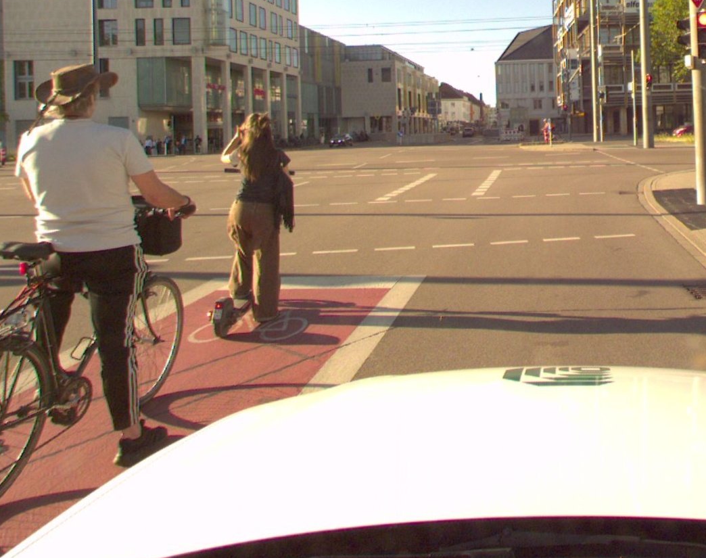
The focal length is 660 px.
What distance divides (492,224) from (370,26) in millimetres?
26480

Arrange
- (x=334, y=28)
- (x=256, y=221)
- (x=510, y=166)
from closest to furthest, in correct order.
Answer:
(x=256, y=221), (x=510, y=166), (x=334, y=28)

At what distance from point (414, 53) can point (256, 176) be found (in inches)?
1279

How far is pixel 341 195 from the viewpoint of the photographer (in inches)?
572

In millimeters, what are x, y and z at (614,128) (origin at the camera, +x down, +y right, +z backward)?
(-15468, 28348, -67716)

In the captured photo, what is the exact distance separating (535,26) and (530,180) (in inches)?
861

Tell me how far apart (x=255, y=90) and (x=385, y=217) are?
231 feet

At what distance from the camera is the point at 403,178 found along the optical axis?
1853 centimetres

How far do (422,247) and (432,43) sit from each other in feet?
88.5

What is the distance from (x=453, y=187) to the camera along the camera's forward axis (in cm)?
1535

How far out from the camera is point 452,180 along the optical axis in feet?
56.6

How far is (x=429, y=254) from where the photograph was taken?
25.3ft

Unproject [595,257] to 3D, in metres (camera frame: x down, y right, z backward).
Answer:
(-0.14, 2.60, -6.94)

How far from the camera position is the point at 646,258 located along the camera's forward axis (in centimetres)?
675

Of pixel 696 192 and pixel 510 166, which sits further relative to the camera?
pixel 510 166

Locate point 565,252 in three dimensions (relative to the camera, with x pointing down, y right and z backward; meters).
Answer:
(-0.21, 2.37, -7.31)

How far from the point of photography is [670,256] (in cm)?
675

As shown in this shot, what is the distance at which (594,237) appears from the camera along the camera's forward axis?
26.3ft

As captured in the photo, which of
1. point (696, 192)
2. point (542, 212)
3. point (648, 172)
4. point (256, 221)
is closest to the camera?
point (256, 221)

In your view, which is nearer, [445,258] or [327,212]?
[445,258]

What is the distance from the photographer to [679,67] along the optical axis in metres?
58.0

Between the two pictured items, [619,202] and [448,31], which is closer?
[619,202]

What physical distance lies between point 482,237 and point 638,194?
5332 millimetres
